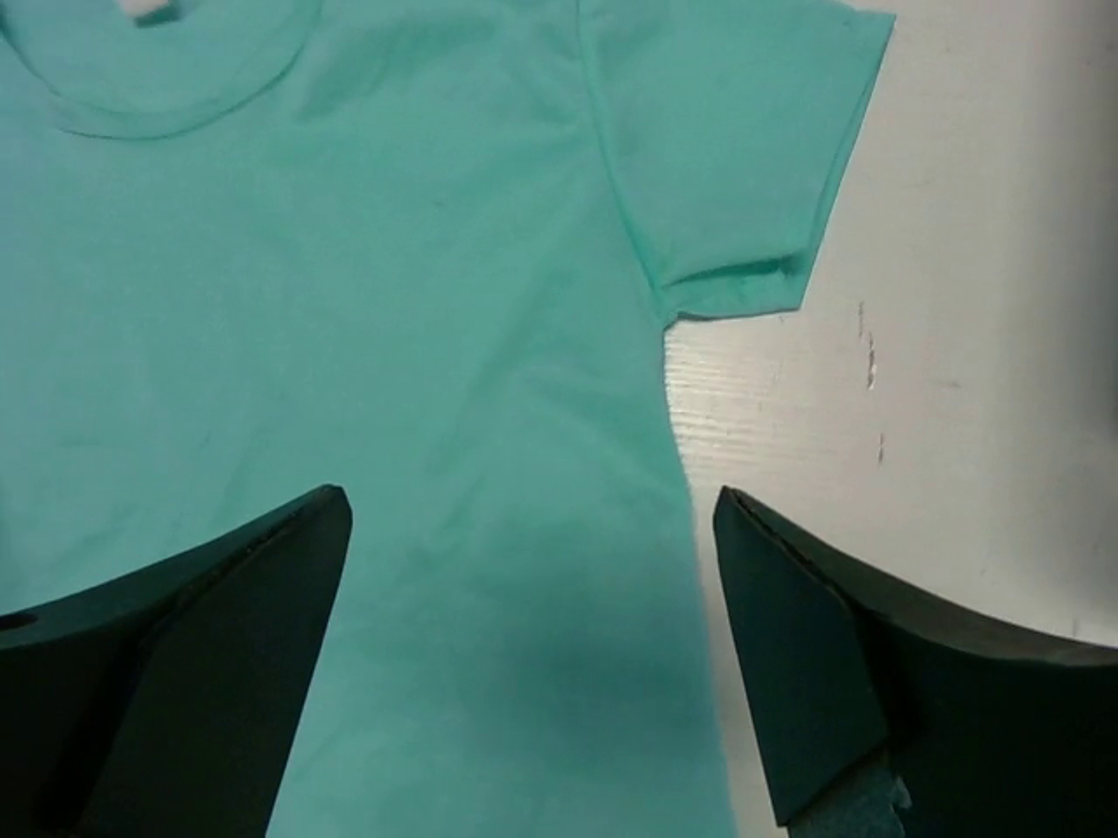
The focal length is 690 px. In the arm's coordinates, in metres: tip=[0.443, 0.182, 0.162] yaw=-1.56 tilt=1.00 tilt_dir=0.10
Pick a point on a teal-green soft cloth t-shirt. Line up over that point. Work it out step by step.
Teal-green soft cloth t-shirt: at (378, 248)
Spot straight below the gripper: (588, 505)
Gap right in the picture ≈ -0.097 m
Gap up in the picture ≈ 0.117 m
Picture right, in the arm's axes = (cos(yaw), sin(yaw)) = (cos(-1.56), sin(-1.56)) = (0.011, -1.000)
Picture up, in the arm's axes = (-sin(yaw), cos(yaw)) = (1.000, 0.011)
Move = gap right × picture right + gap up × picture up = -0.097 × (0.011, -1.000) + 0.117 × (1.000, 0.011) = (0.116, 0.098) m
Target = tip + move = (0.443, 0.182) + (0.116, 0.098) = (0.559, 0.280) m
Length of the move = √(0.116² + 0.098²) = 0.152 m
Lined up before moving (within 0.02 m)? 0.152 ≥ 0.02, so no
